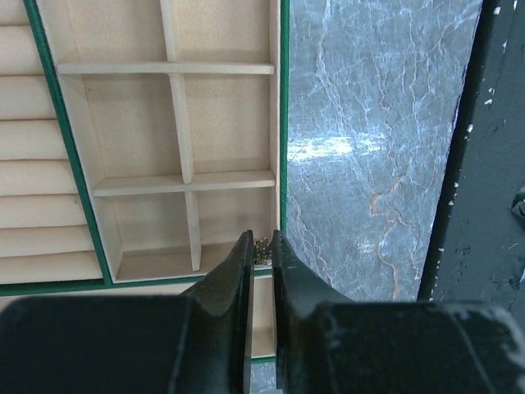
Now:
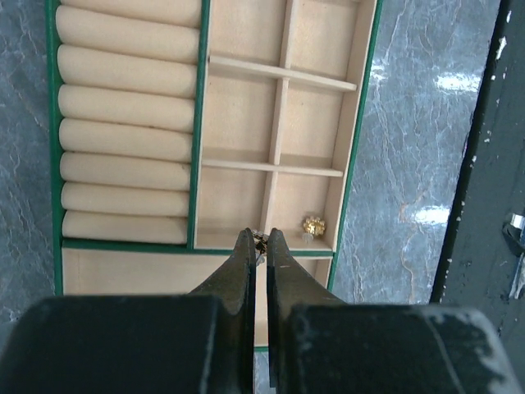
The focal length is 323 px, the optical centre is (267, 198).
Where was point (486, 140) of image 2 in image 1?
[488, 102]
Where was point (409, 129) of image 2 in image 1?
[373, 103]
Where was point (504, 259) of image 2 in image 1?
[514, 241]
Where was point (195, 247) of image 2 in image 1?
[115, 281]
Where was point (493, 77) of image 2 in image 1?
[497, 10]
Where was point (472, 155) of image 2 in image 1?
[468, 124]
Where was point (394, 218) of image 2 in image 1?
[365, 212]
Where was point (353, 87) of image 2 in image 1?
[271, 70]
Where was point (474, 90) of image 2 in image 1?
[467, 34]
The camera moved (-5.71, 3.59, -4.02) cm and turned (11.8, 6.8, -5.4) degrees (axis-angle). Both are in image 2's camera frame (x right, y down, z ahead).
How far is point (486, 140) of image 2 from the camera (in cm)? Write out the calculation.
Match in image 1: (488, 102)
Lens distortion: small
With the camera's turn undone = (488, 102) rotated by (-11.8, -6.8, 5.4) degrees = (434, 192)
Disparity in x = 434 - 486 = -52 px
Pixels from centre = 434 - 267 = 167 px
Depth = (focal length * move right - pixels from centre * move ahead) / disparity = (323 * (-5.71) - 167 * (-4.02)) / (-52) = (-1844.33 - (-671.34)) / (-52) = -1172.99 / (-52) = 22.6 cm
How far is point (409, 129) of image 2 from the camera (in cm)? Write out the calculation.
Match in image 1: (373, 103)
Lens distortion: small
With the camera's turn undone = (373, 103) rotated by (-11.8, -6.8, 5.4) degrees = (334, 182)
Disparity in x = 334 - 409 = -75 px
Pixels from centre = 334 - 267 = 67 px
Depth = (focal length * move right - pixels from centre * move ahead) / disparity = (323 * (-5.71) - 67 * (-4.02)) / (-75) = (-1844.33 - (-269.34)) / (-75) = -1574.99 / (-75) = 21.0 cm
